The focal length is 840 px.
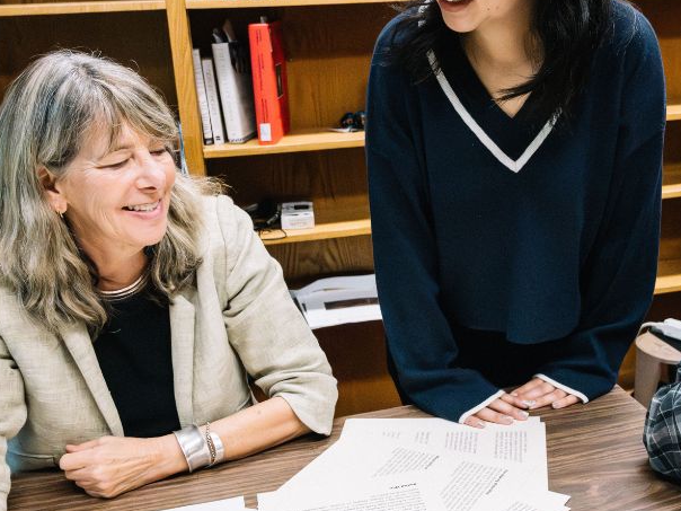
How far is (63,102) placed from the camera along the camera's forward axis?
4.28 feet

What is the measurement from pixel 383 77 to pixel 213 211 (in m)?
0.36

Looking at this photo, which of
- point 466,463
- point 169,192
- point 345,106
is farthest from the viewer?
point 345,106

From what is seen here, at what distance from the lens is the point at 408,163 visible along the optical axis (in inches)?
52.2

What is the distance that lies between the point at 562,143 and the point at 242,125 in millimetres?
1467

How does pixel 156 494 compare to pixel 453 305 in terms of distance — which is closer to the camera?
pixel 156 494

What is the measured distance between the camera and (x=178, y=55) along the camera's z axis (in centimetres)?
240

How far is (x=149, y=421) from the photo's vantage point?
4.54ft

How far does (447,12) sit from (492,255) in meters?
0.38

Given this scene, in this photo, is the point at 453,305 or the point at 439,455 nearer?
the point at 439,455

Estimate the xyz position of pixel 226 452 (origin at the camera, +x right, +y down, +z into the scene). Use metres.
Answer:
(-0.15, 0.27, 1.21)

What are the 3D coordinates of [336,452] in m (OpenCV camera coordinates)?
(0.00, 0.28, 1.20)

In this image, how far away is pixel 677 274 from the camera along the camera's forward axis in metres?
2.95

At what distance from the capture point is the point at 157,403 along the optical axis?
138 cm

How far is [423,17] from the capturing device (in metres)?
1.32

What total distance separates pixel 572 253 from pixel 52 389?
2.58ft

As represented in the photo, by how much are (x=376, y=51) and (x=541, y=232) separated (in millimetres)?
402

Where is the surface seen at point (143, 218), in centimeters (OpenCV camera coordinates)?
(-28, -6, 130)

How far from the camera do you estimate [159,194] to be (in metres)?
1.32

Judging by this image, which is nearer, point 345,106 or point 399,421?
point 399,421

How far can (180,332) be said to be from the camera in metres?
1.33

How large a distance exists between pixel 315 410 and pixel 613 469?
1.45 ft

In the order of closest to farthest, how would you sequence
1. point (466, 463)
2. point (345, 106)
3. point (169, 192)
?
point (466, 463)
point (169, 192)
point (345, 106)
